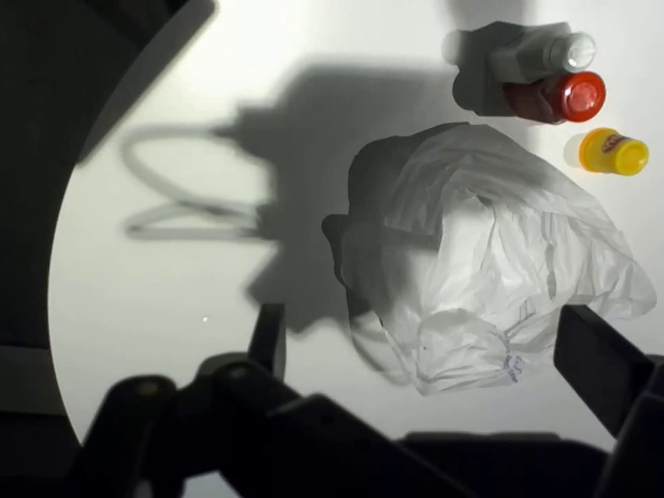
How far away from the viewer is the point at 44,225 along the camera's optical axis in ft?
4.120

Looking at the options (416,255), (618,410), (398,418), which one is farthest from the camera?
(398,418)

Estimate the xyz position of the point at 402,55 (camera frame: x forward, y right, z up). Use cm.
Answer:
(51.8, 7.1, 19.7)

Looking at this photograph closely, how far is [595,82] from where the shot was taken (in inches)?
17.94

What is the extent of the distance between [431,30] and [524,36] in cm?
9.6

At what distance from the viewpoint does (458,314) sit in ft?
1.873

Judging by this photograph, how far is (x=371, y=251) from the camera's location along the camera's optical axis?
1.913ft

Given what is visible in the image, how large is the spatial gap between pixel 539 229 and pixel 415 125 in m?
0.184

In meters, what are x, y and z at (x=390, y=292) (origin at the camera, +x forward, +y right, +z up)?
(0.569, 0.065, -0.049)

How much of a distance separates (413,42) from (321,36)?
9.4 cm

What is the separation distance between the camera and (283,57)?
0.505 metres

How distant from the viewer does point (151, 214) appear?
0.549 m

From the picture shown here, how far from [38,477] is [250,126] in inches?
57.77

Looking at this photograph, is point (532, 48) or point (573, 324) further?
point (532, 48)

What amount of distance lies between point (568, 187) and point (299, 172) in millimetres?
292

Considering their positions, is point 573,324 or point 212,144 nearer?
point 573,324

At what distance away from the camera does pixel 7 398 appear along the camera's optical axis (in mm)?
1390

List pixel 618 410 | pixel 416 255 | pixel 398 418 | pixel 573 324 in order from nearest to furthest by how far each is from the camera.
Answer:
1. pixel 618 410
2. pixel 573 324
3. pixel 416 255
4. pixel 398 418

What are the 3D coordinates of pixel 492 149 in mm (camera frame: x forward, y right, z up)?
(564, 178, 111)

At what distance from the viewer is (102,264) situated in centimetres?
56.3

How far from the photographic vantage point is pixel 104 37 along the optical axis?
1139mm

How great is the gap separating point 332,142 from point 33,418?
135.3 cm

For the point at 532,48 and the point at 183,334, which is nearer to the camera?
the point at 532,48
